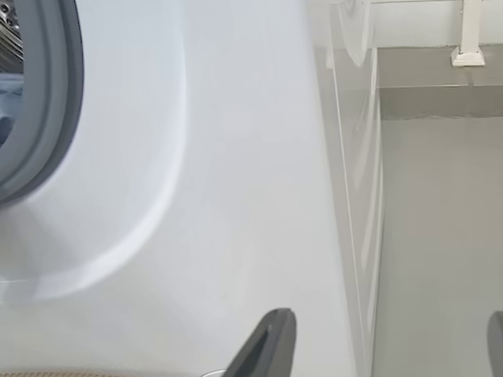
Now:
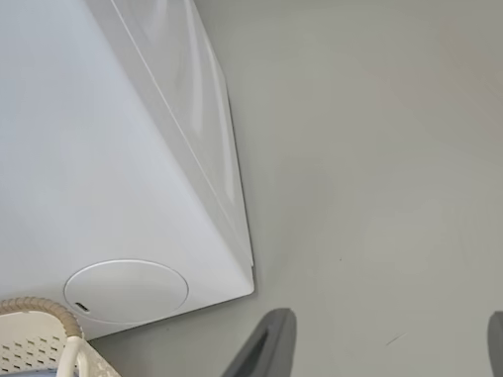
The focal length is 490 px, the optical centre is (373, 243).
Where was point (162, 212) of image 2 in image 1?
[314, 344]
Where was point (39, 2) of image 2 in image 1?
[294, 155]
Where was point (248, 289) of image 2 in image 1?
out of view
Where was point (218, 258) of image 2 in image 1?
out of view
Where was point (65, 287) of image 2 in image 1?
out of view
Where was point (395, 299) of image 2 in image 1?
out of view
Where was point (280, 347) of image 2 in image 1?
on the gripper
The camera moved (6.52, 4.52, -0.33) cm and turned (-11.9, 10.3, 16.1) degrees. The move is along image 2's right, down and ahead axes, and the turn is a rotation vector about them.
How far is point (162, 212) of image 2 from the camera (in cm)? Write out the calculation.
In image 1: (314, 344)
Lens distortion: small
Corrected for the turn = (314, 344) rotated by (11.9, -10.3, -16.1) degrees = (242, 268)
Disparity in x = 242 - 162 = 80 px
Pixels from centre = 242 - 373 = -131 px
Depth = (focal length * move right - pixels from centre * move ahead) / disparity = (490 * 6.52 - (-131) * (-0.33)) / 80 = (3194.8 - 43.23) / 80 = 3151.57 / 80 = 39.4 cm
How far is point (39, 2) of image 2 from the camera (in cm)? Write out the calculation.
In image 1: (294, 155)
Lens distortion: too large to triangulate
Depth: about 25.4 cm
